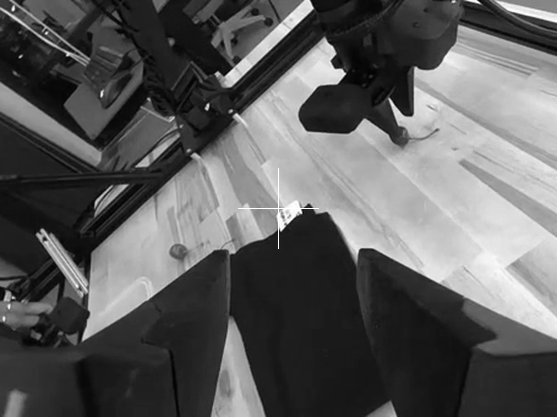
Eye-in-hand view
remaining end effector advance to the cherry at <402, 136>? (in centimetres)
35 centimetres

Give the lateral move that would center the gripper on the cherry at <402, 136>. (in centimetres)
15 centimetres to the right

